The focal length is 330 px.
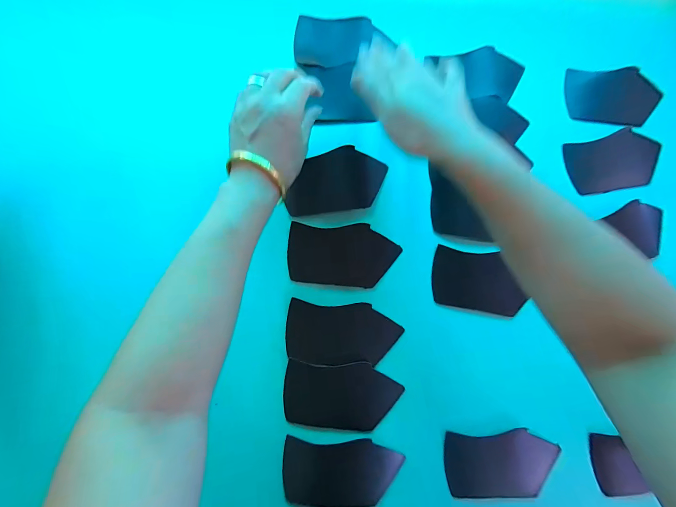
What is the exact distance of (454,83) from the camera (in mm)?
326

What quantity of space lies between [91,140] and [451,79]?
565mm

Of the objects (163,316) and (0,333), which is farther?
(0,333)

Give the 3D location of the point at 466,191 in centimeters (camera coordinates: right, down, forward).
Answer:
(11.0, -5.3, 28.0)

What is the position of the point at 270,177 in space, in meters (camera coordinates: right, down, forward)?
(-0.062, -0.070, 0.301)

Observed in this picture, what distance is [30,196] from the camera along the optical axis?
18.90 inches

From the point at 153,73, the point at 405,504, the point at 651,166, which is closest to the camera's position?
the point at 405,504

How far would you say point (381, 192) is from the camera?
15.85 inches

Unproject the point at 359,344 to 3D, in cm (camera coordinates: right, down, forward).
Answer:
(2.5, 10.4, 37.4)

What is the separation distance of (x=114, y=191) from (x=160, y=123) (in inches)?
6.06

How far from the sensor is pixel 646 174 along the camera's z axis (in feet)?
1.40

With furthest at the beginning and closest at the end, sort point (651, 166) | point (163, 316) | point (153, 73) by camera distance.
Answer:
point (153, 73)
point (651, 166)
point (163, 316)

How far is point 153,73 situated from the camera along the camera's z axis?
0.60m

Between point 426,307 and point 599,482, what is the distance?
11.04 inches

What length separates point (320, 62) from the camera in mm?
417

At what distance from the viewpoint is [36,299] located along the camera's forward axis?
493 mm

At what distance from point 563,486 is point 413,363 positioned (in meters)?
0.22

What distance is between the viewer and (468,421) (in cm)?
37.6

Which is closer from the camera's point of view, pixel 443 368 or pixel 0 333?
pixel 443 368

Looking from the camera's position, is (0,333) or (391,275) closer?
(391,275)

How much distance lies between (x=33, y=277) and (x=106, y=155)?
0.740 ft

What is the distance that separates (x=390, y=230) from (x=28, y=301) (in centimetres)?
52.9

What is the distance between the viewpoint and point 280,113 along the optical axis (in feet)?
0.97
